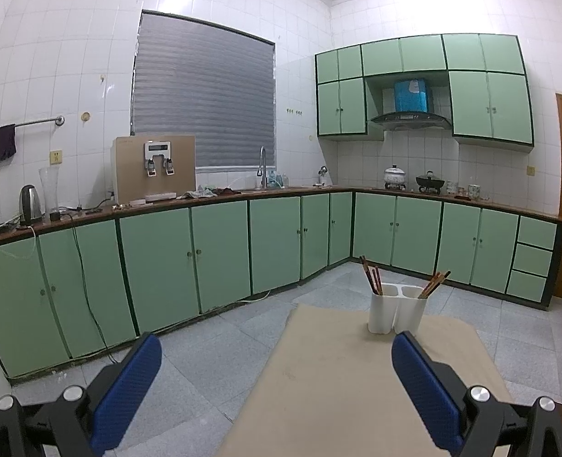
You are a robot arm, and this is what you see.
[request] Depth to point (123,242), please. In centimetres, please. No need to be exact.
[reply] About 130 cm
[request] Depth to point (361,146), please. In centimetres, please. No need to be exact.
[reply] About 326 cm
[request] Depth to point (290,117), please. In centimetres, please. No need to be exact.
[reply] About 284 cm
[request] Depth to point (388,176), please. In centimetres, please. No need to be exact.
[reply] About 272 cm
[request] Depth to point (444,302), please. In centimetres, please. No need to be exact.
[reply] About 190 cm
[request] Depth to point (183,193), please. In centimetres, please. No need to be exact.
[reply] About 176 cm
